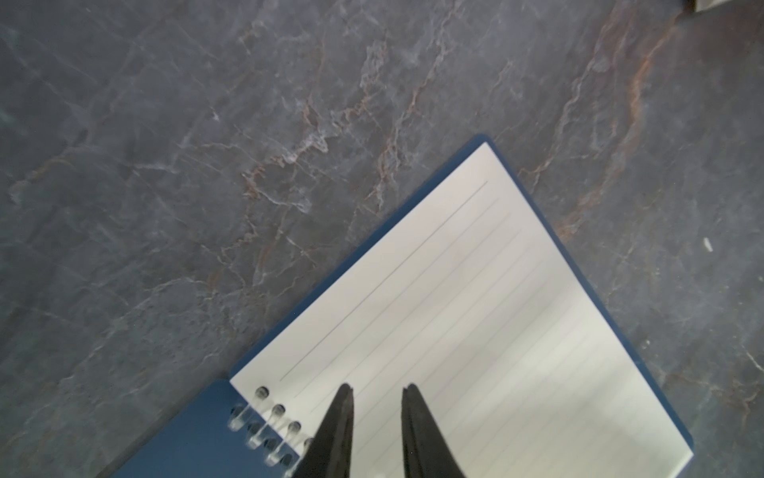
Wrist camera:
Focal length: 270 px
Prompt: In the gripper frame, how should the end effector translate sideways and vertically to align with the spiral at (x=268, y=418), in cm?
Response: 4.7 cm left; 2.6 cm down

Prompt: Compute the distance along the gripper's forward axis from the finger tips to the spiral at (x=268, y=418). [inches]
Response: approx. 0.3 in

